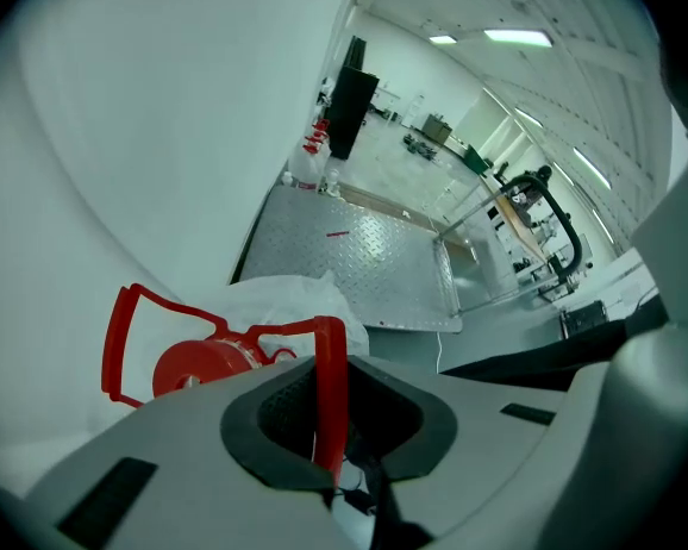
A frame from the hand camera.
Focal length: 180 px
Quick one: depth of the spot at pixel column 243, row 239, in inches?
25.1 in
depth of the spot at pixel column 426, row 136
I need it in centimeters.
498.1 cm
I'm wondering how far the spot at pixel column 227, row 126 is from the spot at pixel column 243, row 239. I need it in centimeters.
42.5 cm
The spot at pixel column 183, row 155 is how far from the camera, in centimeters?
20.0 cm
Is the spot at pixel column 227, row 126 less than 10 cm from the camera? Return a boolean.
false
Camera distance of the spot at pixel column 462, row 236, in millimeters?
2277 mm
